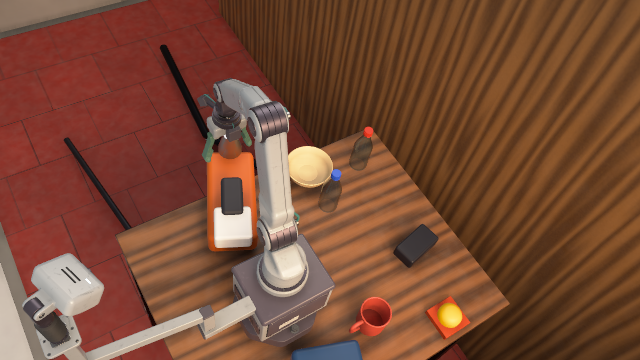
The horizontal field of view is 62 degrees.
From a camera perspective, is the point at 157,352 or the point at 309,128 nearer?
the point at 157,352

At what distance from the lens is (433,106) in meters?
1.816

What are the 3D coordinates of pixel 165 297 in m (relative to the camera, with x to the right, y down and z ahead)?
(-0.416, 0.317, 1.444)

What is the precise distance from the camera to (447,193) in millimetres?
1941

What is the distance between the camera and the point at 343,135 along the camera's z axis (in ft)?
8.094

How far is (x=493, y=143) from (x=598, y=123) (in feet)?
1.214

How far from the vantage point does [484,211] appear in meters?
1.799

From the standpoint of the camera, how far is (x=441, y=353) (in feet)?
6.353

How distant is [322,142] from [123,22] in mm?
1408

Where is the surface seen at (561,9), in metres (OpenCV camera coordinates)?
(0.569, -0.401, 1.262)

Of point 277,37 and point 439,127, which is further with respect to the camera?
point 277,37

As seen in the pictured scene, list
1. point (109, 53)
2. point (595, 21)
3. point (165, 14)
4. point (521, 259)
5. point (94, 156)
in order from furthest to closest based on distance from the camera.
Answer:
point (165, 14), point (109, 53), point (94, 156), point (521, 259), point (595, 21)

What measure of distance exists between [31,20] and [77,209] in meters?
1.266

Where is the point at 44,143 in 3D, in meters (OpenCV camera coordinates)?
(-1.325, -0.176, 2.577)

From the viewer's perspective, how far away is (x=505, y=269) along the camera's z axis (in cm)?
182.3

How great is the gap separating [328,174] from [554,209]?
670 mm

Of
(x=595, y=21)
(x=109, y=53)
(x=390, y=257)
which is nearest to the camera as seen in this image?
(x=595, y=21)

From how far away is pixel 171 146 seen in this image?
266.6cm

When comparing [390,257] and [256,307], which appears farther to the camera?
[390,257]

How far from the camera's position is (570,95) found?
133.2cm

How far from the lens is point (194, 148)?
2678 millimetres

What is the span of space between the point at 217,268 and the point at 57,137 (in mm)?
1545

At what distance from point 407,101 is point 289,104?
1055 millimetres
